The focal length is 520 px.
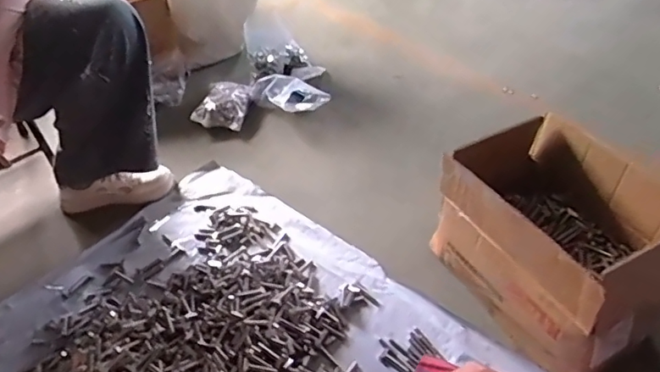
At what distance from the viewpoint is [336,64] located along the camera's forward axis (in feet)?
6.814

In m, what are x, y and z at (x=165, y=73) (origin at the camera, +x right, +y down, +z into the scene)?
(-0.516, -0.354, 1.592)

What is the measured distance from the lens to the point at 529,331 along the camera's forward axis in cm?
85.5

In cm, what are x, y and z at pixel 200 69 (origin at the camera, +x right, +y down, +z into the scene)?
(-44.0, -39.5, 172.4)

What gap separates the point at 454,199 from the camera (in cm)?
92.5

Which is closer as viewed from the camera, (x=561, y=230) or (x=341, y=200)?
(x=561, y=230)

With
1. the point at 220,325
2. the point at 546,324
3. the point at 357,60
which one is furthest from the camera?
the point at 357,60

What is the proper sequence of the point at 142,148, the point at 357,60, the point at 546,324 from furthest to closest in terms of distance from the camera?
the point at 357,60 → the point at 142,148 → the point at 546,324

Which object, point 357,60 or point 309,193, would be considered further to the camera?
point 357,60

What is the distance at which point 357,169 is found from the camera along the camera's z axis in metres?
1.286

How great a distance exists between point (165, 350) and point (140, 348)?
4.3cm

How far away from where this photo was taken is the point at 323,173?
1.295 metres

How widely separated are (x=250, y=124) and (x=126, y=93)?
0.454 metres

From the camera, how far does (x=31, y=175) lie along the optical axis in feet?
4.431

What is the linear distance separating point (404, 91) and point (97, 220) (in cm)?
96.1

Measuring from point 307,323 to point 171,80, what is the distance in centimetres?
99.7

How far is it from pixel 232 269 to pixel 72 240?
416mm

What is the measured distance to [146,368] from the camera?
844 mm

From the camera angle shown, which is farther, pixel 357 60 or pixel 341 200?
pixel 357 60

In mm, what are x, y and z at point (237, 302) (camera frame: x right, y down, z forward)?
(-167, 208, 942)

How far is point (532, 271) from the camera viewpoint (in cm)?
79.2

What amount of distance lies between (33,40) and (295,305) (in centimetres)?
69.8

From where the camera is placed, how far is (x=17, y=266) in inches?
44.29
